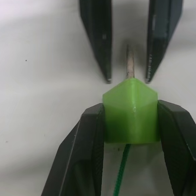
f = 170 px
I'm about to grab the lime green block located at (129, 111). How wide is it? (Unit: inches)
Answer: 1.1 inches
